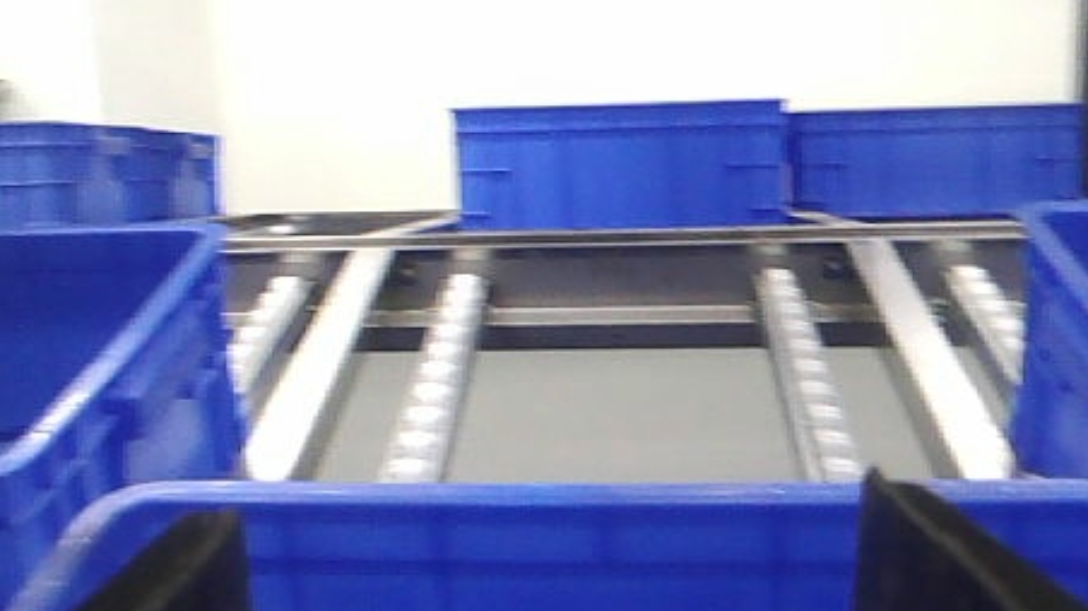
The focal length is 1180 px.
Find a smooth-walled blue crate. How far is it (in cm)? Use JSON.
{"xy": [670, 164], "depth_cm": 141.3}
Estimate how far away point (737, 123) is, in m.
1.395
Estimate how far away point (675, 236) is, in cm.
110.9
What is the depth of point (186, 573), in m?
0.098
